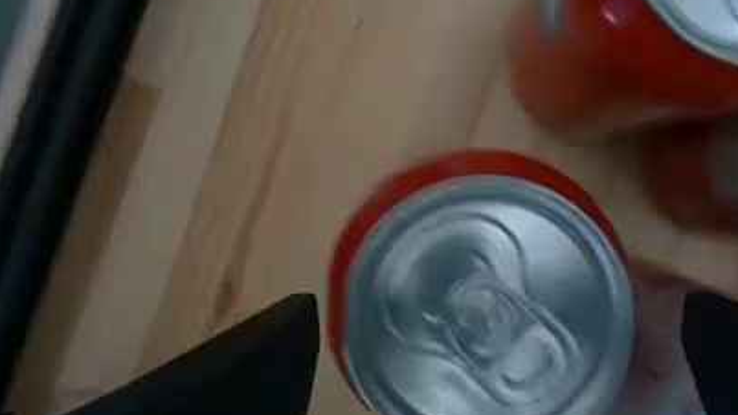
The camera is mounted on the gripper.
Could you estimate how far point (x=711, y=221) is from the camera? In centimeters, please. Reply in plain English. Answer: I'd estimate 18.2 centimetres.
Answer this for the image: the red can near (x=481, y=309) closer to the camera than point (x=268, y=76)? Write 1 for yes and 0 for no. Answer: 1
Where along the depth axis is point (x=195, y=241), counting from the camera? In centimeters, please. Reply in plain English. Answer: Close to 23.7 centimetres.
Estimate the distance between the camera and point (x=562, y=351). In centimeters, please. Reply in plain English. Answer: Depth: 10.7 centimetres.
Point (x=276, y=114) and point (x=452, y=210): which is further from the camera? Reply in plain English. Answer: Point (x=276, y=114), by depth.
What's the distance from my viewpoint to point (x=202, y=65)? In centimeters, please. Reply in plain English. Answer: Roughly 23.3 centimetres from the viewpoint.
